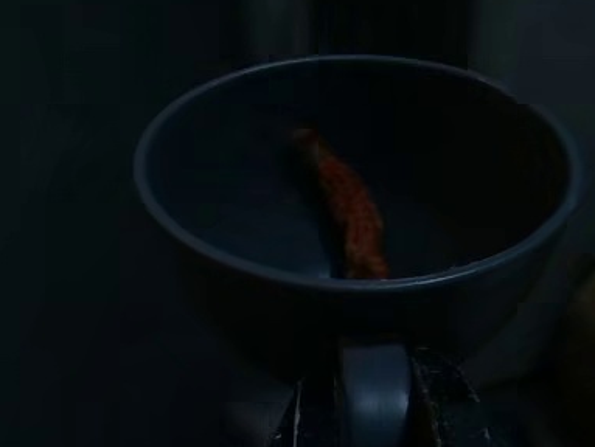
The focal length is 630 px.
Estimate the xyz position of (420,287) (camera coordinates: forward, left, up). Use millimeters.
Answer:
(101, -20, -11)

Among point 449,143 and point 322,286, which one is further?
point 449,143

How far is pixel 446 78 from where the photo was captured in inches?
6.76

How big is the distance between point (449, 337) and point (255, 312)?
0.04m

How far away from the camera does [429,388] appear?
0.293ft

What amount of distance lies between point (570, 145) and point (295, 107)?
7.8 cm

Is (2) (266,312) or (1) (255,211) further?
(1) (255,211)

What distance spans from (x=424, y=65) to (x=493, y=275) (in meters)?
0.08

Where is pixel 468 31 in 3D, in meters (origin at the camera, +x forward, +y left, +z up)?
(0.598, -0.160, 0.179)

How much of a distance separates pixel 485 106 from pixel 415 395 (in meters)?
0.10

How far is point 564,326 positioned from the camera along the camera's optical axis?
2.925ft

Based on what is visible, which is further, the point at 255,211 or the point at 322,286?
the point at 255,211

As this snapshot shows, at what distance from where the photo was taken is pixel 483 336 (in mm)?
126

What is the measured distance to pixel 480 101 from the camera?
0.546 feet

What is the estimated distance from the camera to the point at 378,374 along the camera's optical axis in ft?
0.31

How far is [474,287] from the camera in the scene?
0.11 meters

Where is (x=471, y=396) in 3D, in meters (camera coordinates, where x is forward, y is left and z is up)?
(0.087, -0.025, -0.025)

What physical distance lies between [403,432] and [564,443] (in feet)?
3.15

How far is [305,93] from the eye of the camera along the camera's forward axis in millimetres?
180

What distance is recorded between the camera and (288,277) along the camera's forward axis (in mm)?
101

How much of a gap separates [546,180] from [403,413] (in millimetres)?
77
